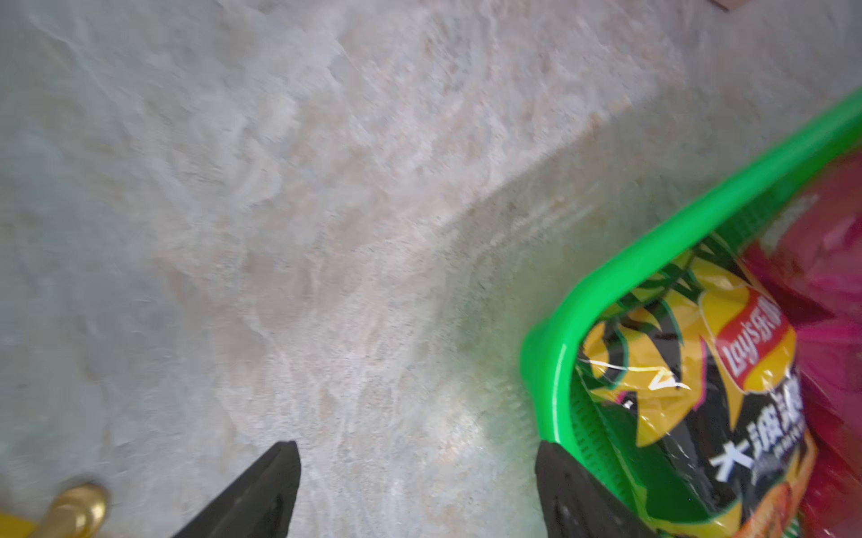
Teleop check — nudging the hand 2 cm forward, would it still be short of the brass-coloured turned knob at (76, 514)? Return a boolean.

true

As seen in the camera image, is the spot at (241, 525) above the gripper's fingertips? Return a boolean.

false

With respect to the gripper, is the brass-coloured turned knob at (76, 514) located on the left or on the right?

left

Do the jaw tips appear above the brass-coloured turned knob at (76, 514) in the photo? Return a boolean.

true

